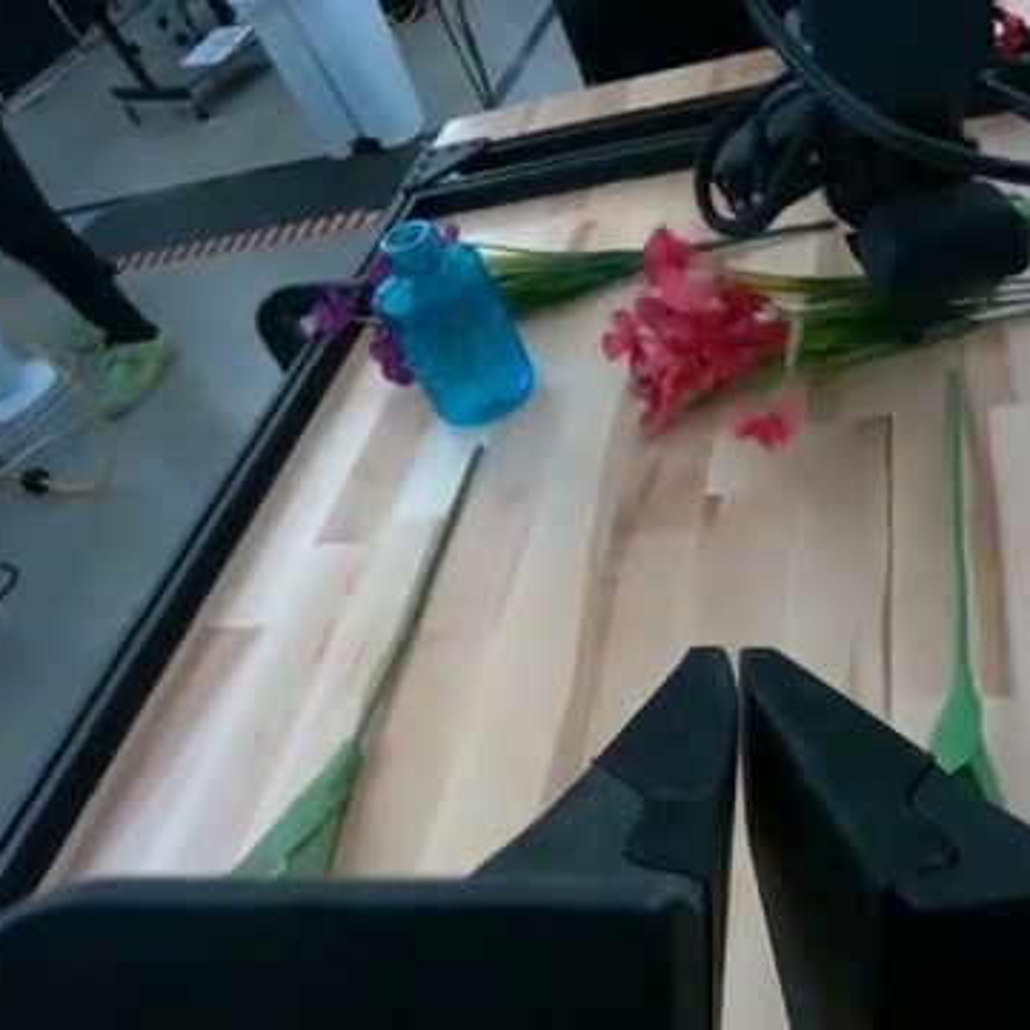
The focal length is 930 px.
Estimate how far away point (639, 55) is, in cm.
140.6
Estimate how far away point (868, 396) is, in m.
0.456
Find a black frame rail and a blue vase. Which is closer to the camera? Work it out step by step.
Black frame rail: pixel (519, 170), depth ≈ 70.5 cm
Blue vase: pixel (444, 310), depth ≈ 49.0 cm
Compare the depths: 49.0 < 70.5
Answer: blue vase
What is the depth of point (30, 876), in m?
0.397
